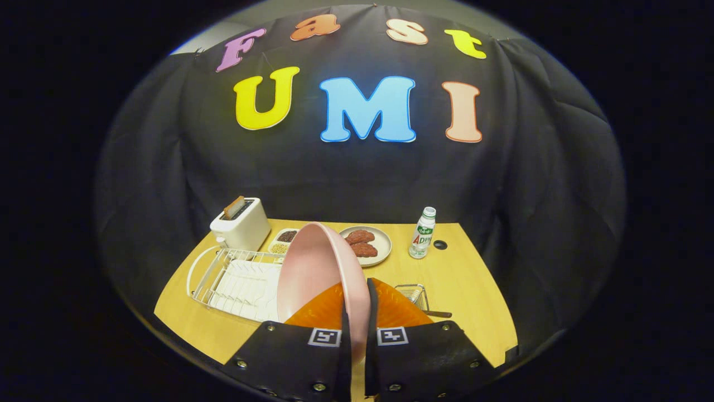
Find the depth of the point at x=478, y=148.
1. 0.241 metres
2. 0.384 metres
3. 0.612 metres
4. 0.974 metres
3
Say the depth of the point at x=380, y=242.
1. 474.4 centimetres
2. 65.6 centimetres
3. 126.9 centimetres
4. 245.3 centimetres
2
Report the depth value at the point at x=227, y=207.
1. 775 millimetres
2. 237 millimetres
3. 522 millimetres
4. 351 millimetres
3
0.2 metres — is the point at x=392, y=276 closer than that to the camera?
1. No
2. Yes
1
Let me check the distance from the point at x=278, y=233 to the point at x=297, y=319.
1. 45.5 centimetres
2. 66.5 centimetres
2
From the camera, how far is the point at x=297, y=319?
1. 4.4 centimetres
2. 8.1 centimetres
2
